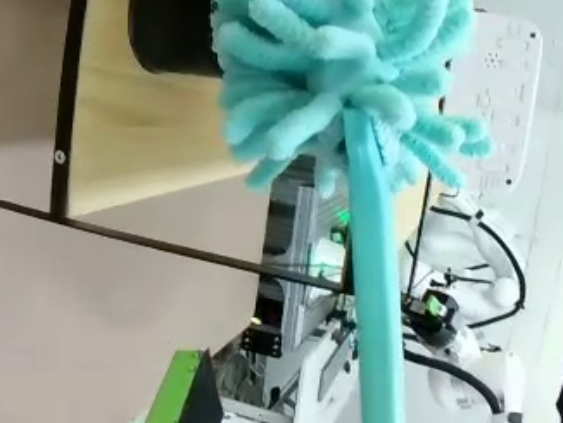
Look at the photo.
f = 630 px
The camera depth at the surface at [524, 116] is 450 millimeters.
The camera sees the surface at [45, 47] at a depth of 523 millimeters.
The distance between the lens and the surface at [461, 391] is 1110 millimeters.
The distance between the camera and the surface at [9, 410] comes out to 559 millimeters.
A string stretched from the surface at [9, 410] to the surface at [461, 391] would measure 830 millimeters.
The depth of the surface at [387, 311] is 131 millimeters.
